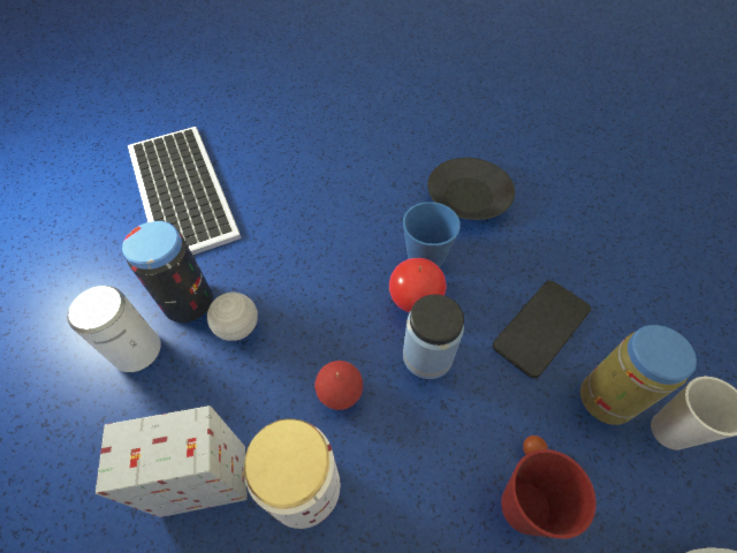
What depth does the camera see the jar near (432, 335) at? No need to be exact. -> 21 inches.
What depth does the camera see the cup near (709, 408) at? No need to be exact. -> 21 inches.
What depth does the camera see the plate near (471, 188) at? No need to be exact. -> 32 inches.
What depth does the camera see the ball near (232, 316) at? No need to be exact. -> 24 inches.
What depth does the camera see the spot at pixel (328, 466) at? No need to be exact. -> 17 inches.
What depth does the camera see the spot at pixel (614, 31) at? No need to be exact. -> 44 inches.
